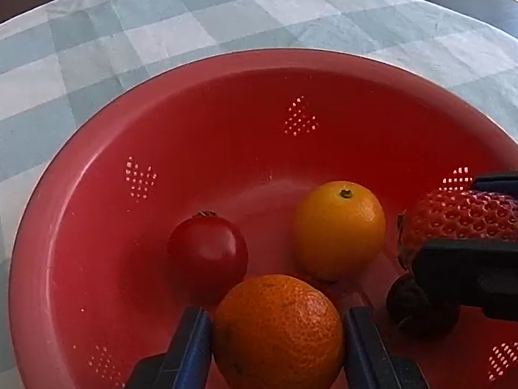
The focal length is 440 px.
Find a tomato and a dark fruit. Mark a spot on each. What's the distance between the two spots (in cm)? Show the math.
Tomato: at (207, 249), depth: about 16.6 cm
Dark fruit: at (421, 316), depth: about 16.1 cm
Gap across the image: about 8.7 cm
Depth gap = 16.6 - 16.1 = 0.5 cm
Straight-line distance = sqrt(gap across the image^2 + depth gap^2) = sqrt(8.7^2 + 0.5^2) = 8.7 cm
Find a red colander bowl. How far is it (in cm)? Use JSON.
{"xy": [89, 209], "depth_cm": 15.2}
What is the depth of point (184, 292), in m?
0.174
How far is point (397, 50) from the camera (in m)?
0.298
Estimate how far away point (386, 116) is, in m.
0.193
